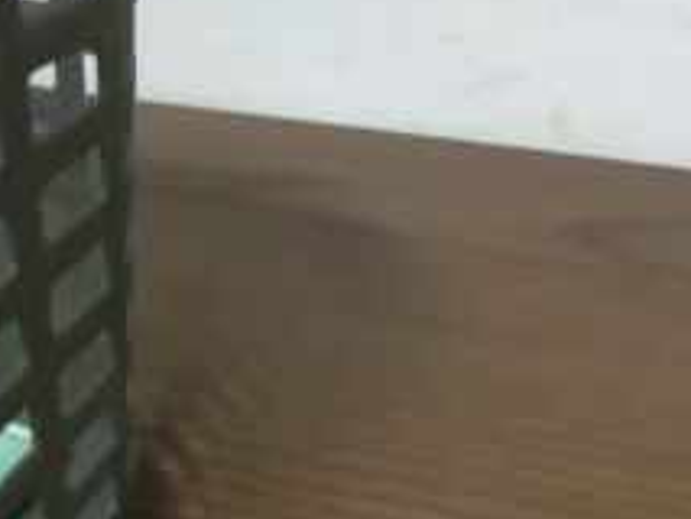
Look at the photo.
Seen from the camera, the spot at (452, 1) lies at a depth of 0.60 m.
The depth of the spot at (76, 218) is 0.24 m.
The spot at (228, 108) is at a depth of 0.67 m.
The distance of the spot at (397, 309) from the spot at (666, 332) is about 0.12 m.
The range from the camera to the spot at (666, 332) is 0.44 m.
